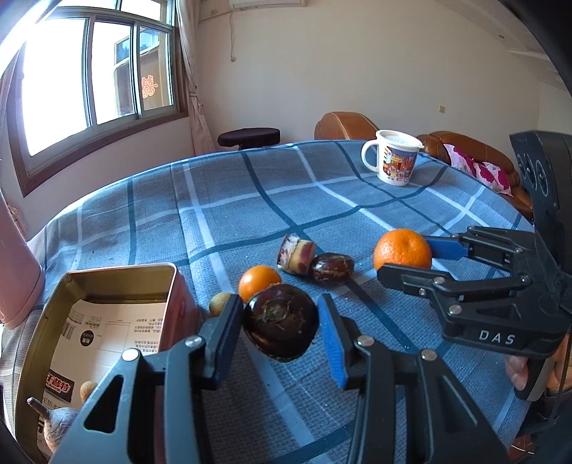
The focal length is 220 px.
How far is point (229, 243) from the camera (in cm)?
24.3
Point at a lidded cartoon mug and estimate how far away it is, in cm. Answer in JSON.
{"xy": [395, 162], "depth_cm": 35.9}
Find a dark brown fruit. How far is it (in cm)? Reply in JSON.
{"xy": [331, 268], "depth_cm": 17.9}
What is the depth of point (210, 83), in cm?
187.2
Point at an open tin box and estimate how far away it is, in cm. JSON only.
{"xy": [107, 282], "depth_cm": 15.6}
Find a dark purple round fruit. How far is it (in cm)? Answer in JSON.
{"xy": [281, 321], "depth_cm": 10.9}
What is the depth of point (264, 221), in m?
0.286
